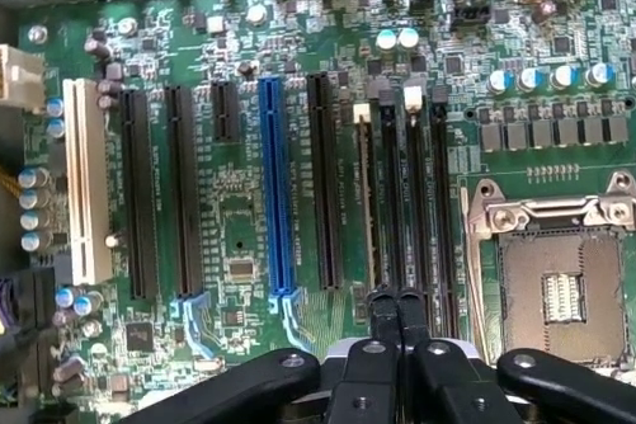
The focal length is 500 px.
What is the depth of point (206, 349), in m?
0.200
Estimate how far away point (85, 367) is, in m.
0.219
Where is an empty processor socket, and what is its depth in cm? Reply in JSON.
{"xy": [563, 290], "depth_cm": 20.7}
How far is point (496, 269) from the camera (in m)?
0.209
